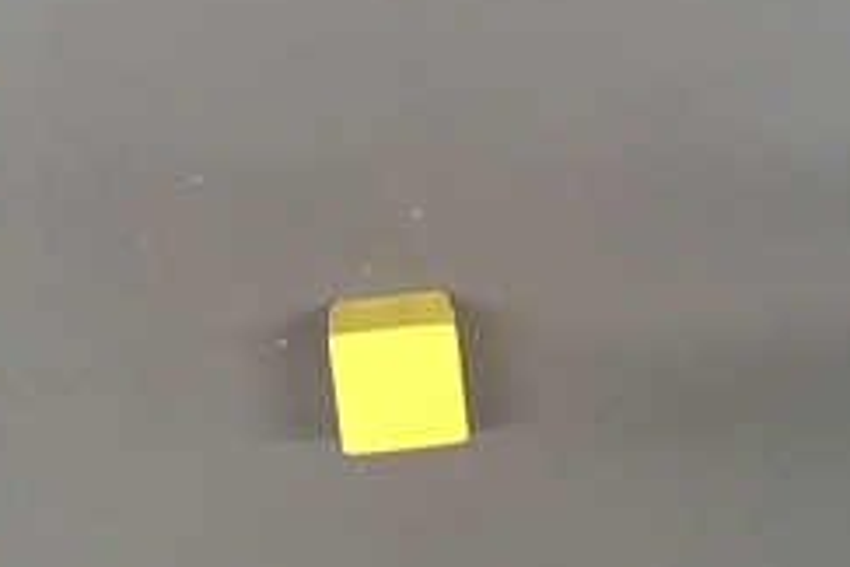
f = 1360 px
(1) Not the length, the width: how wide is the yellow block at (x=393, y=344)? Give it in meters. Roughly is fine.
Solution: 0.05 m
